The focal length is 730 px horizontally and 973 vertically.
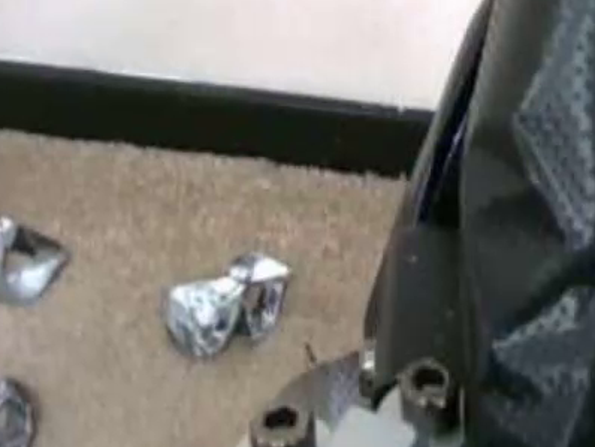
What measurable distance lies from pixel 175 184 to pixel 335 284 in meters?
0.153

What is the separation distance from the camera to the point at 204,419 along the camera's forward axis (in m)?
0.537

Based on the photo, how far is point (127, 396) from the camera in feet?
1.806

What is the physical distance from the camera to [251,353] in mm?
560

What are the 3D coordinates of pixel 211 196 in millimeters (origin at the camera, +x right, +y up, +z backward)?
(-68, 17, -632)

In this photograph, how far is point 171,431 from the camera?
53.4 cm

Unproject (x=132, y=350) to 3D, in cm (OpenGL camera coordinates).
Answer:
(-11.8, -7.0, -56.8)

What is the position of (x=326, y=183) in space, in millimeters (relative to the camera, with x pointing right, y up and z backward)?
(27, 26, -636)

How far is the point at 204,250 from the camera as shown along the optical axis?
60.8 cm

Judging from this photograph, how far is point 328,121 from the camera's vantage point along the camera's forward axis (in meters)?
0.619

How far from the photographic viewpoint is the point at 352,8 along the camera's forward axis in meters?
0.554

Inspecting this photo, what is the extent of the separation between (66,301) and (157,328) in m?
0.073

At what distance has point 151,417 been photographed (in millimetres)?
541

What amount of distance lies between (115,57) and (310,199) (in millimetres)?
175

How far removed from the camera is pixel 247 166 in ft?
2.122
